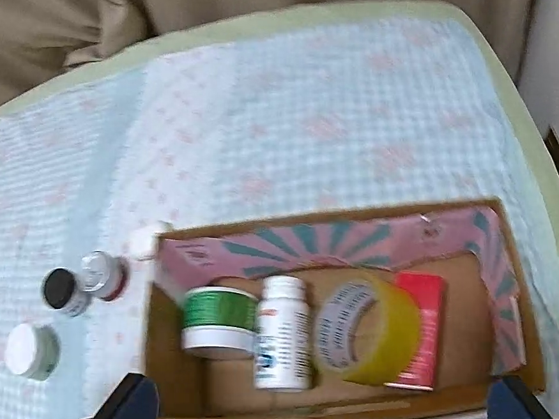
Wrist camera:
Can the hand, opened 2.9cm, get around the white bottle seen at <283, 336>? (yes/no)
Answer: No
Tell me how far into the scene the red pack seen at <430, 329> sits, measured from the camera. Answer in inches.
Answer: Roughly 13.0in
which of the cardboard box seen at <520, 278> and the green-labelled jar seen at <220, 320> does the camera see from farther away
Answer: The green-labelled jar
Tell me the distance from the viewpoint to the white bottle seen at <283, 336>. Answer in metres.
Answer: Roughly 0.349m
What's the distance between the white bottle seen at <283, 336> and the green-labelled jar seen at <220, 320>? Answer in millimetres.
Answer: Roughly 60mm
